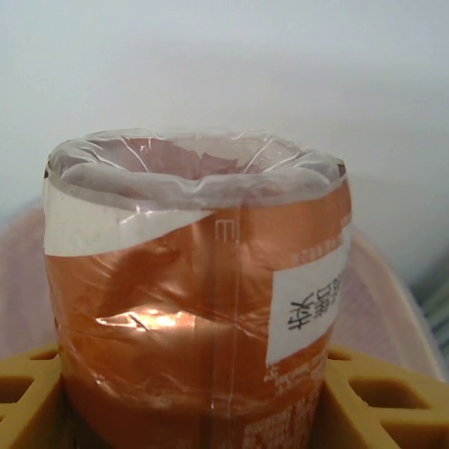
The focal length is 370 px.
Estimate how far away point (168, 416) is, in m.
0.06
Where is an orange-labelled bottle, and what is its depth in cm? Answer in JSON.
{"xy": [195, 290], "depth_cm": 5.7}
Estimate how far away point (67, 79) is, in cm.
41.4
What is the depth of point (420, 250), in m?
0.53
